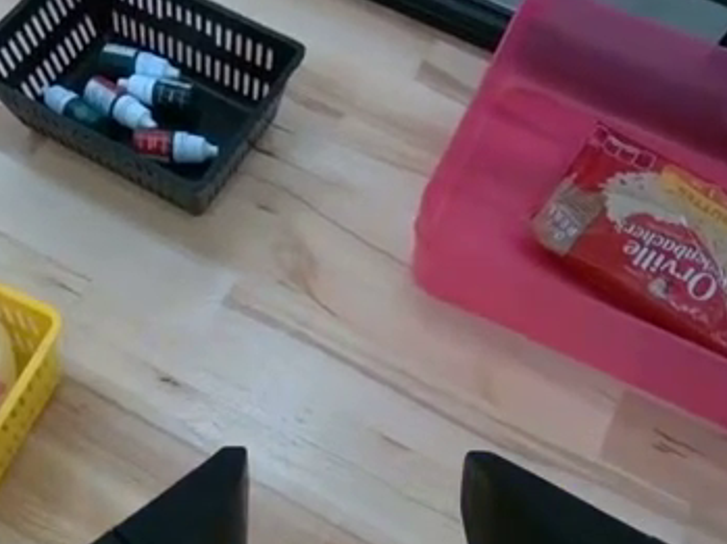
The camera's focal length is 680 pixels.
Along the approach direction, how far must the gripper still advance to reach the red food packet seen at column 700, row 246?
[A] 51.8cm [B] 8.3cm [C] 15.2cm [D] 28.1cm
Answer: D
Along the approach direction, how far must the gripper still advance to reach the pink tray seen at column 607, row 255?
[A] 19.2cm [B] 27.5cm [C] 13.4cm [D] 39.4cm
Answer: B
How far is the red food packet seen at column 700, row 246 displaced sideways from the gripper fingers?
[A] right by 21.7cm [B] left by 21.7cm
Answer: A
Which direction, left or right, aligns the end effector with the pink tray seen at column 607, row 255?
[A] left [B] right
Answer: B
